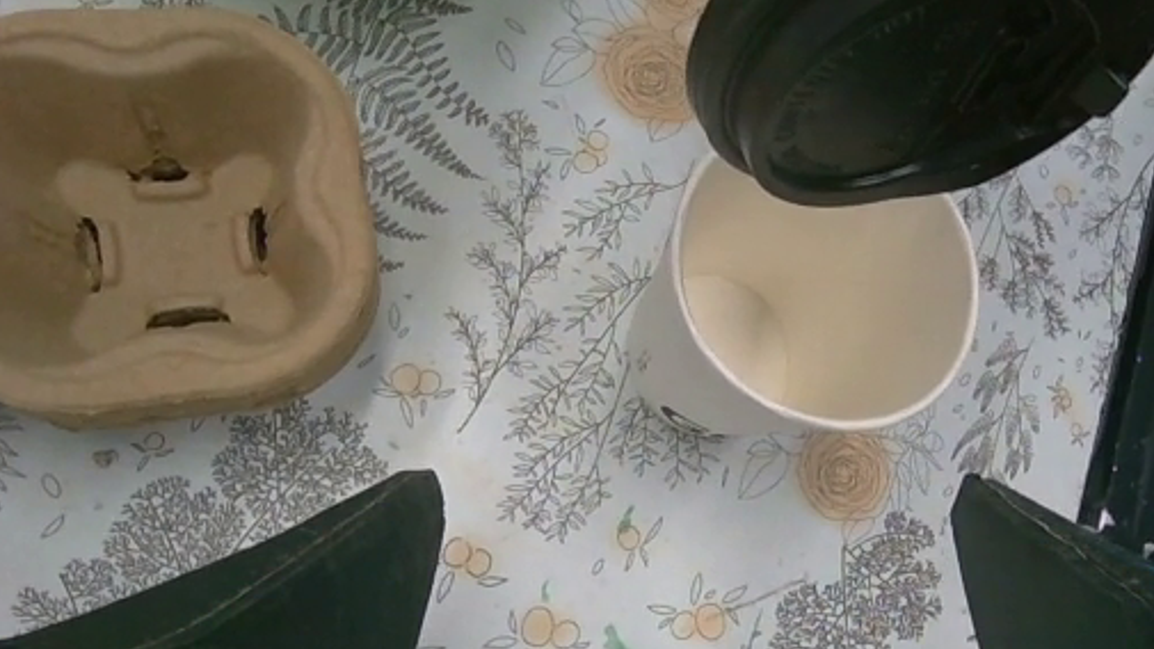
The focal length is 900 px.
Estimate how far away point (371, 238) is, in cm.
24.4
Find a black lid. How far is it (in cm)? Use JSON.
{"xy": [960, 1], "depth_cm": 13.5}
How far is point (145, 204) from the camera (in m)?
0.263
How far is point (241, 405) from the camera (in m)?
0.235
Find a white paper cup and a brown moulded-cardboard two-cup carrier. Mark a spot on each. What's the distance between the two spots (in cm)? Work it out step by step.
White paper cup: pixel (782, 316), depth ≈ 34.5 cm
Brown moulded-cardboard two-cup carrier: pixel (188, 254), depth ≈ 26.4 cm
Gap in the image plane ≈ 18.4 cm
Depth gap = 34.5 - 26.4 = 8.1 cm
Total distance = √(gap in the image plane² + depth gap²) = √(18.4² + 8.1²) = 20.1 cm
